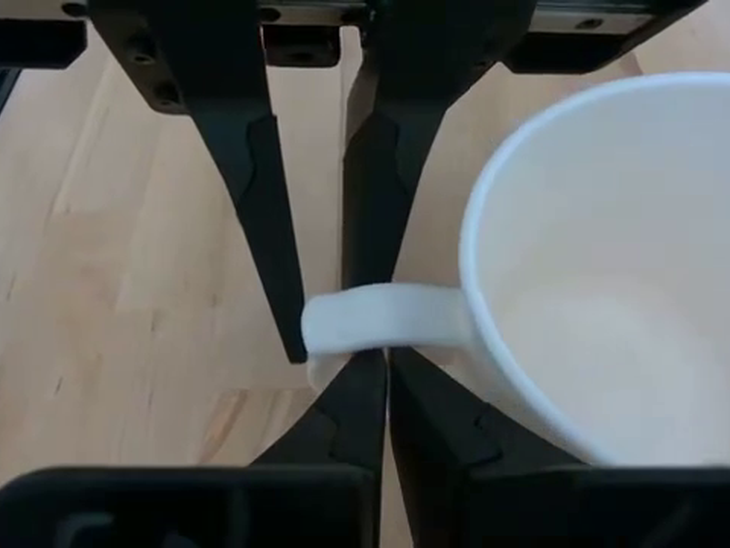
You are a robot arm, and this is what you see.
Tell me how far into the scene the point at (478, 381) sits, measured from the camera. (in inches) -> 3.7 inches.
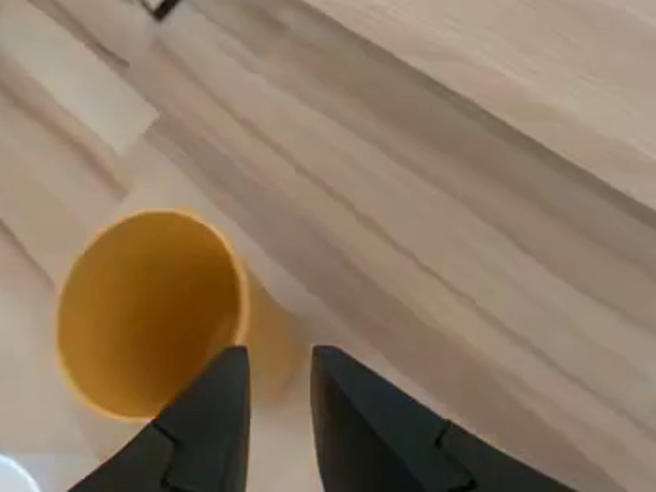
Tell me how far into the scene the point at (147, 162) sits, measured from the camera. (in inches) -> 15.8 inches.
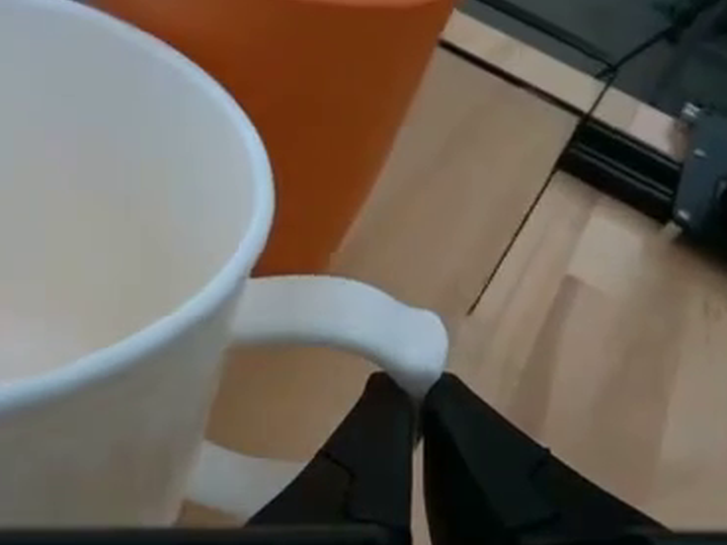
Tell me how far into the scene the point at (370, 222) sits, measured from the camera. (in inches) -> 17.1 inches.
